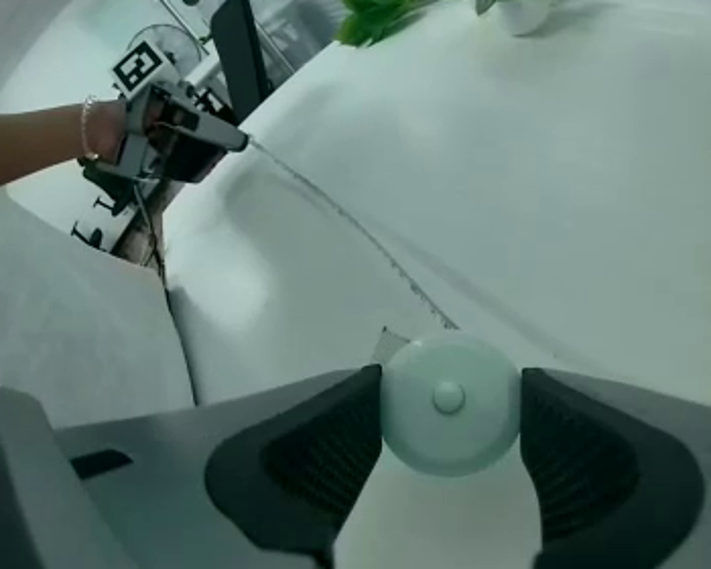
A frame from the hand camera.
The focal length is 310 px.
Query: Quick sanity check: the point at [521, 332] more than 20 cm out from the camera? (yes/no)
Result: No
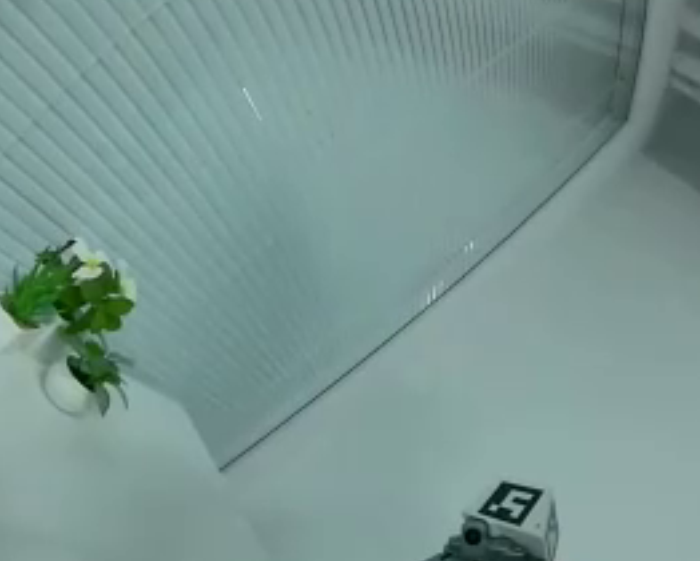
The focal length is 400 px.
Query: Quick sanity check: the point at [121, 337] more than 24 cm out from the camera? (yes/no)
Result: Yes
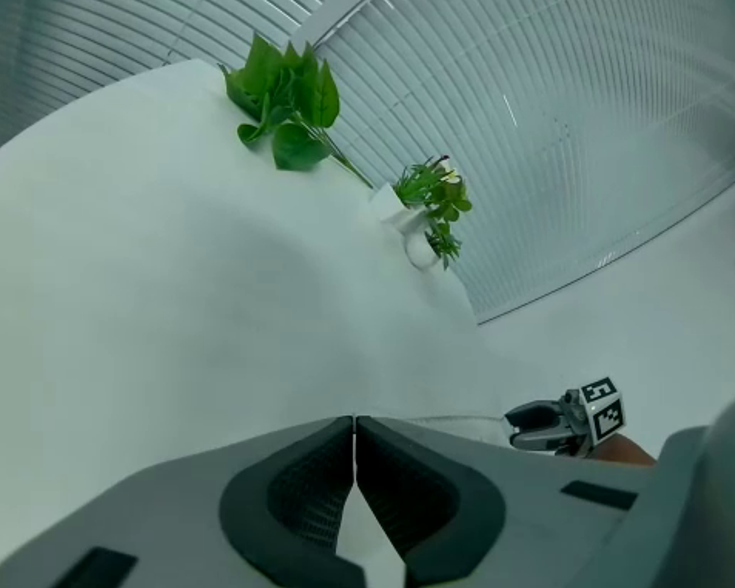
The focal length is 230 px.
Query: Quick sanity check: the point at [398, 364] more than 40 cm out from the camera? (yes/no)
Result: No
